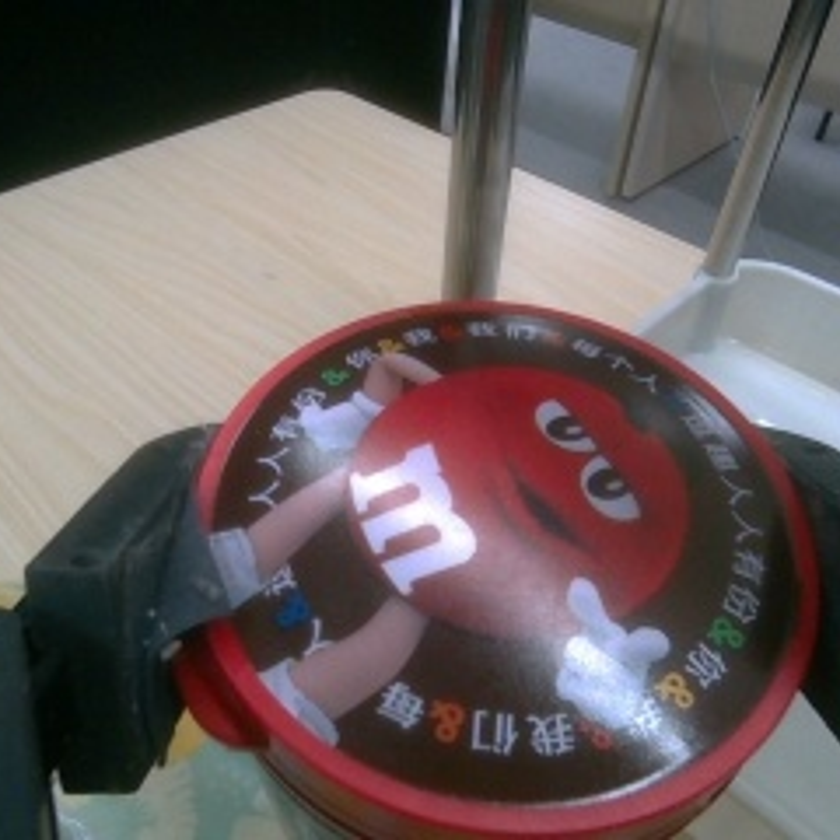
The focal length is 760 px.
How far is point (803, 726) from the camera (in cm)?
23.6
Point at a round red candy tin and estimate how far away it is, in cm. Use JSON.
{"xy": [505, 656], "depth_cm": 7.0}
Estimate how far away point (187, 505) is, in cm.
8.0
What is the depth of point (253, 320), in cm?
39.4
